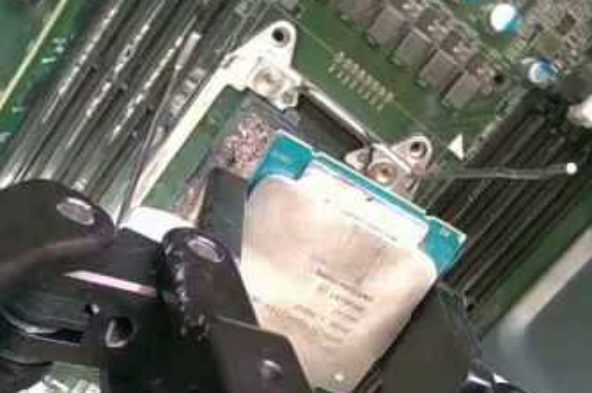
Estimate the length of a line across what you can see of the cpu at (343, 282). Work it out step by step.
Actual span ~ 4.4 cm
Edge pixels: (243, 206), (402, 328)
Span in pixels = sqrt((402 - 243)**2 + (328 - 206)**2) = 200 px
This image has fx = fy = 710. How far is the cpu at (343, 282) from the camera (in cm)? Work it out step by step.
Distance = focal length * actual span / span in pixels = 710 * 4.4 / 200 = 15.6 cm
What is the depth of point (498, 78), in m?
0.221
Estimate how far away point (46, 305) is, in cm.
10.3
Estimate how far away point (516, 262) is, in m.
0.241
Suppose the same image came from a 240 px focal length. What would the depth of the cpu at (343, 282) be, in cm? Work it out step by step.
Distance = focal length * actual span / span in pixels = 240 * 4.4 / 200 = 5.3 cm
